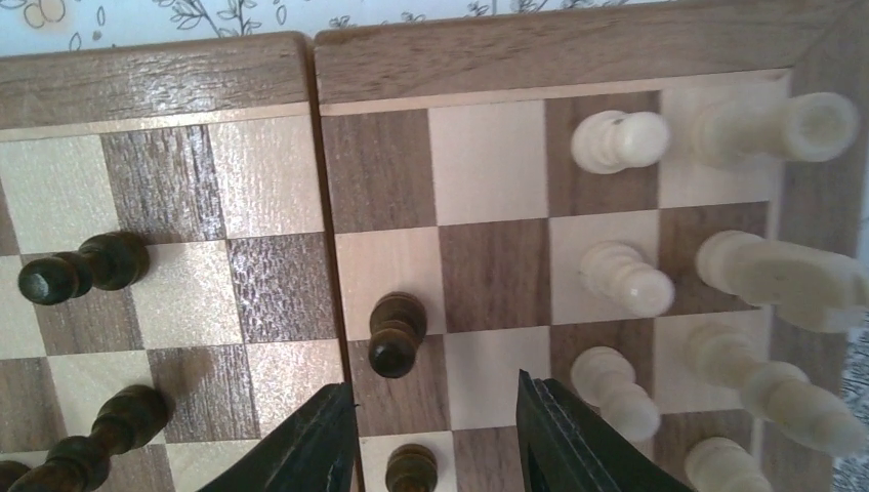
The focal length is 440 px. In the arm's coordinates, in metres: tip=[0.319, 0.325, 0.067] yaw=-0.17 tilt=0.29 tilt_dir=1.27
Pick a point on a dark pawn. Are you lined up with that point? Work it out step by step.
Dark pawn: at (107, 265)
Where the gripper would land: (442, 352)
Gap right in the picture ≈ -0.085 m
Gap up in the picture ≈ 0.029 m
Picture right, in the arm's axes = (cos(yaw), sin(yaw)) = (cos(-0.17), sin(-0.17)) = (0.986, -0.169)
Picture up, in the arm's axes = (-sin(yaw), cos(yaw)) = (0.169, 0.986)
Move = gap right × picture right + gap up × picture up = -0.085 × (0.986, -0.169) + 0.029 × (0.169, 0.986) = (-0.079, 0.043) m
New position = tip + move = (0.319, 0.325) + (-0.079, 0.043) = (0.240, 0.368) m
Distance to move = √((-0.079)² + 0.043²) = 0.090 m
Lined up (within 0.02 m)? 0.090 ≥ 0.02, so no
